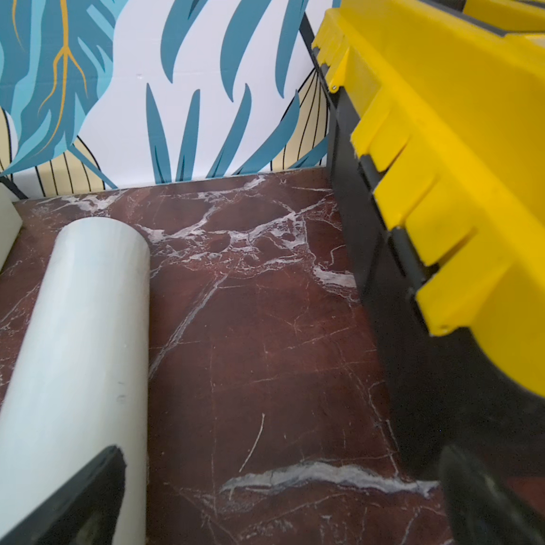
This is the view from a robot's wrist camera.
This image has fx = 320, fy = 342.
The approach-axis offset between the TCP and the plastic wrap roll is 0.054 m.
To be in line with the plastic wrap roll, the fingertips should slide 0.104 m to the left.
